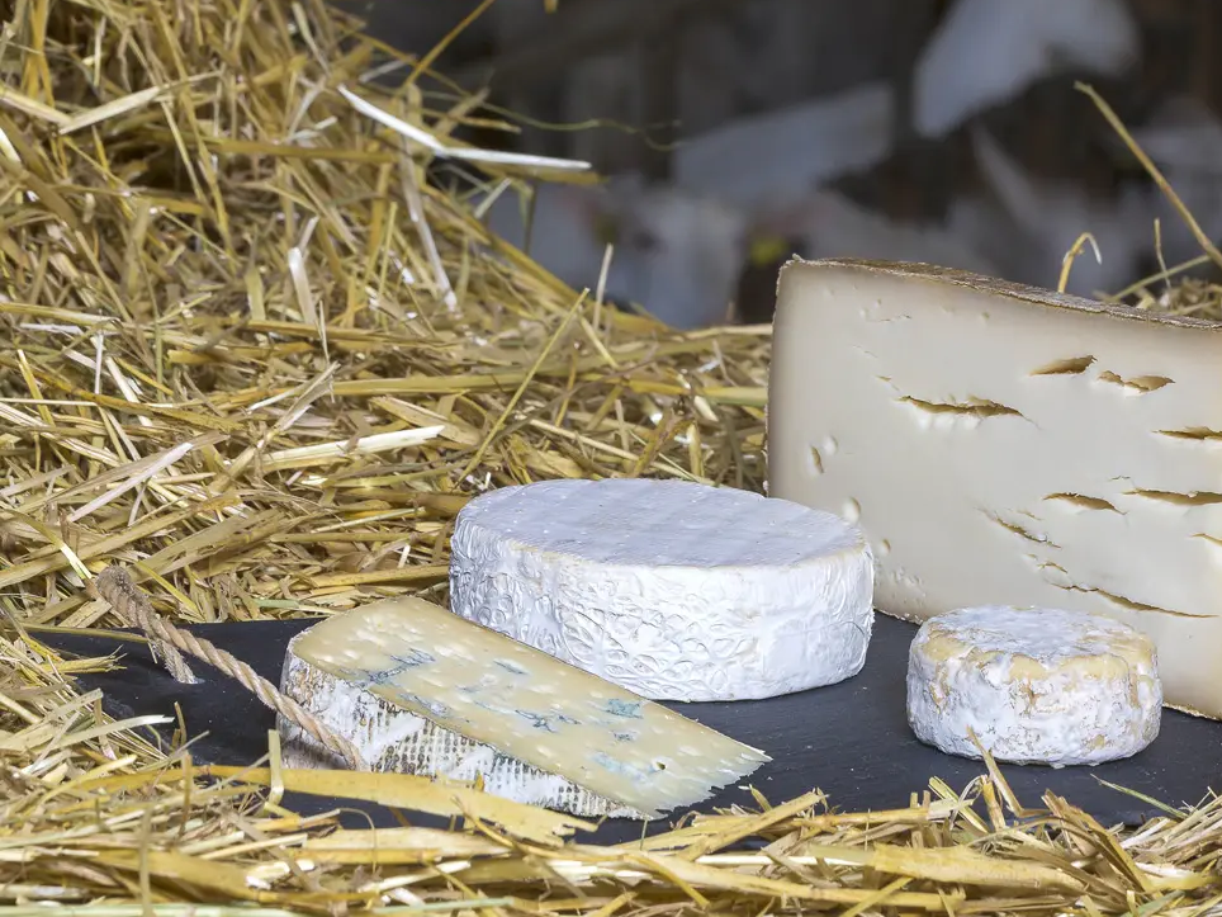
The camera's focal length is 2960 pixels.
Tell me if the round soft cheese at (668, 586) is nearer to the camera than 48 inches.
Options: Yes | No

Yes

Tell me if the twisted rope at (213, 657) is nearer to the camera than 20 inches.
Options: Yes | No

No

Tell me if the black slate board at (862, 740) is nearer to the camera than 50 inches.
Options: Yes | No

Yes

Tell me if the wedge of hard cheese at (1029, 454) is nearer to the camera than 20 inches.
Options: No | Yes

No

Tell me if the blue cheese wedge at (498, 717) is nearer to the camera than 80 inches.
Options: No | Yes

Yes

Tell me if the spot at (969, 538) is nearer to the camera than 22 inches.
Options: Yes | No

No

